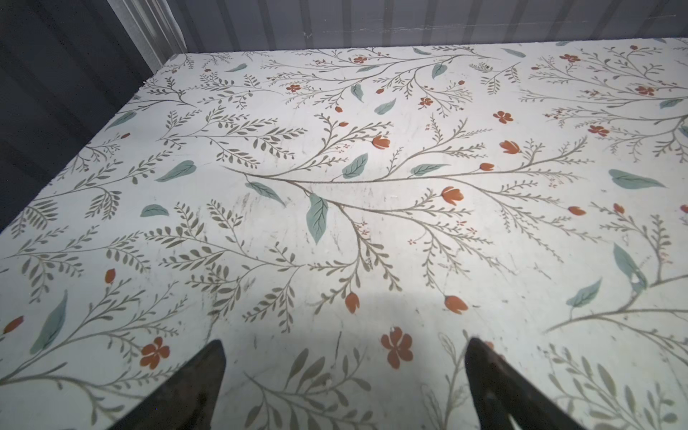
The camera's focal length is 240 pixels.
### whats closer to the camera the surface at <581, 286> or the surface at <367, 404>
The surface at <367, 404>, I think.

### What is the depth value of the surface at <554, 24> in m?
I'd estimate 0.324 meters.

### How much extra distance from the camera does the surface at <605, 142> have compared with the surface at <351, 311> in m?
The surface at <605, 142> is 0.062 meters farther back.

